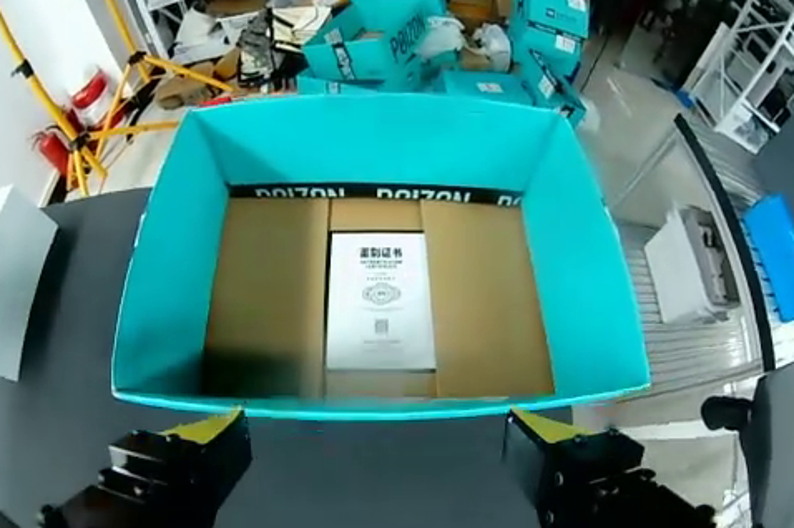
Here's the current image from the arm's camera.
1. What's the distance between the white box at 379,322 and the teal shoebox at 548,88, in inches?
55.1 inches.
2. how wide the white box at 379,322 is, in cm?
11.1 centimeters.
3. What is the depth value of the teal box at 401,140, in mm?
346 millimeters.
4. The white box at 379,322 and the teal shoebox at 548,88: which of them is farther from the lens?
The teal shoebox.
